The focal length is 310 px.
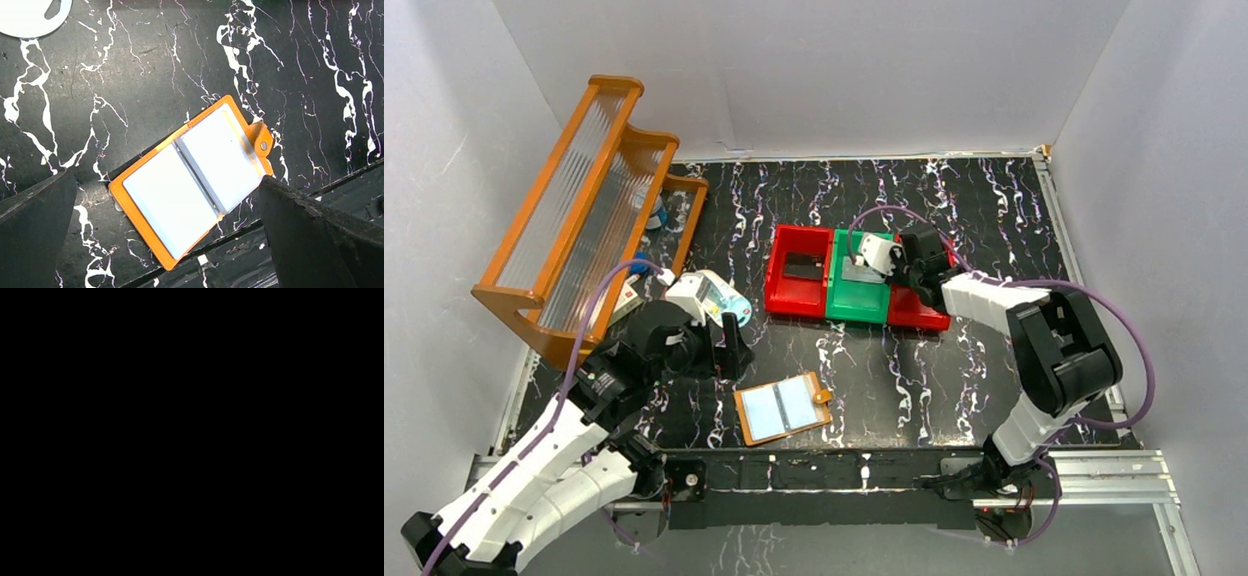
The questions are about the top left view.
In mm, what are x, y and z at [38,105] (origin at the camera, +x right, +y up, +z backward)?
(-130, 33, -252)

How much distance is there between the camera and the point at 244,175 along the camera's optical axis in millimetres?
329

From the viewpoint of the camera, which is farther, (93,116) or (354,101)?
(354,101)

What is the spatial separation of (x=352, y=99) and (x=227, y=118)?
19.3 cm

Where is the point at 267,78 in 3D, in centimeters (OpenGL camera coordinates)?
(8.4, 7.4, -35.1)

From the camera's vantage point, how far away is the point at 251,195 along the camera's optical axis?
0.346 metres

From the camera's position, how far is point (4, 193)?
24.3 cm

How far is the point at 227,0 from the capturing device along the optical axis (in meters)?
0.326

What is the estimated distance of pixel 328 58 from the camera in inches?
15.32

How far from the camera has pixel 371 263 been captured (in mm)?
69

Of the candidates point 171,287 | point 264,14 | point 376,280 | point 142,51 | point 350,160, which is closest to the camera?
point 376,280

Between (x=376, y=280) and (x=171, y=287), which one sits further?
(x=171, y=287)

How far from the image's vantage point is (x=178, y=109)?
306mm

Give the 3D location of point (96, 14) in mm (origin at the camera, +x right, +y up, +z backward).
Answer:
(-85, 117, -269)

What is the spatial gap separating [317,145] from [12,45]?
34.3 centimetres

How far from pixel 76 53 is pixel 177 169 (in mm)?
140

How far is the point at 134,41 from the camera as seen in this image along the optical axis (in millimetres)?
285

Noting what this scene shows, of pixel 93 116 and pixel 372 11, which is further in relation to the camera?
pixel 372 11

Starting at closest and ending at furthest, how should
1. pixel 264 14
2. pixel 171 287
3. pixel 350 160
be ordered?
pixel 171 287, pixel 264 14, pixel 350 160

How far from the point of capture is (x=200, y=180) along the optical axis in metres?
0.311

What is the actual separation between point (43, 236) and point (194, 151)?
0.669ft

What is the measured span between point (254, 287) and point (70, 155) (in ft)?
0.818

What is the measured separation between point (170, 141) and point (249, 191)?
102mm
